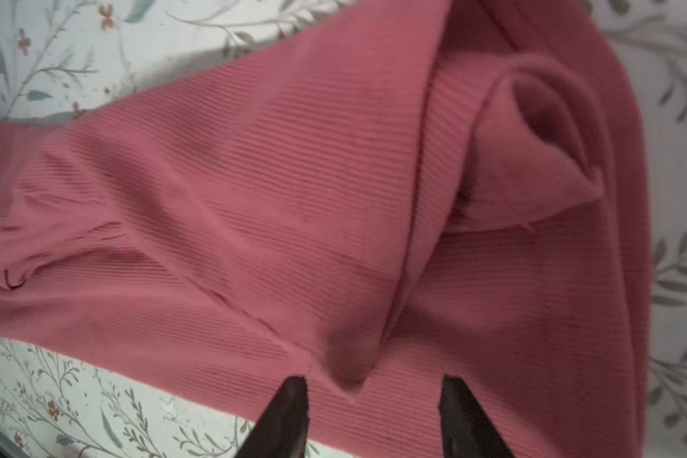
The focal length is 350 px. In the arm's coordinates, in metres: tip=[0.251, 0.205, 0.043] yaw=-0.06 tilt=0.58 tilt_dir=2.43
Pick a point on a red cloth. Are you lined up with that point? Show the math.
Red cloth: pixel (185, 279)
Where the gripper would land: (403, 353)
Offset right in the picture ≈ -0.081 m
Offset up in the picture ≈ 0.017 m
Picture right, in the arm's axes = (cos(yaw), sin(yaw)) = (cos(-0.06), sin(-0.06)) = (0.998, -0.060)
Picture up, in the arm's axes = (-sin(yaw), cos(yaw)) = (0.060, 0.998)
Move = offset right × picture right + offset up × picture up = -0.081 × (0.998, -0.060) + 0.017 × (0.060, 0.998) = (-0.080, 0.022) m
Goal = tip + move = (0.251, 0.205) + (-0.080, 0.022) = (0.171, 0.227) m
Length of the move = √((-0.080)² + 0.022²) = 0.083 m
Lined up (within 0.02 m)? 0.083 ≥ 0.02, so no
